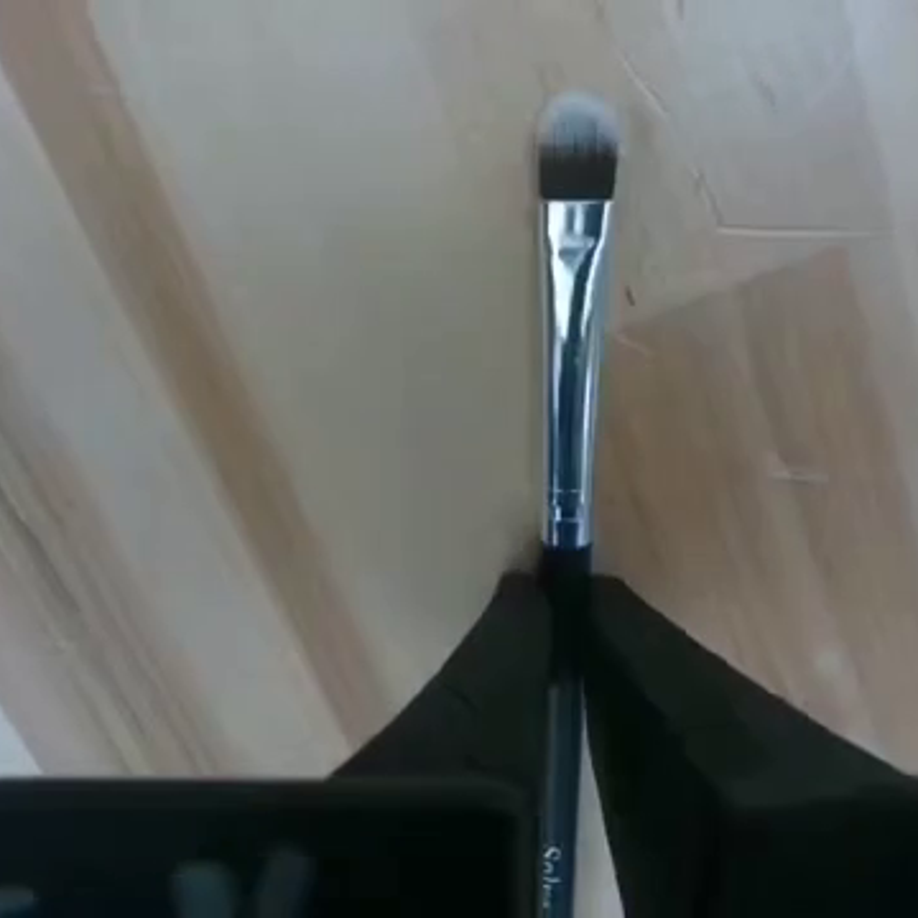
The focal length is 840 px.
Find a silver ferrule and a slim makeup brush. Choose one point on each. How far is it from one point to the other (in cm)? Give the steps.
Silver ferrule: at (569, 218), depth ≈ 7.3 cm
Slim makeup brush: at (580, 138), depth ≈ 7.1 cm
Offset in the image plane ≈ 0.6 cm
Depth offset = 7.3 − 7.1 = 0.2 cm
Straight-line distance = √(offset in the image plane² + depth offset²) = √(0.6² + 0.2²) = 0.6 cm
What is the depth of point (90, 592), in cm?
8.4
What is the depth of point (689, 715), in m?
0.07
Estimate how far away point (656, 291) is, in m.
0.07
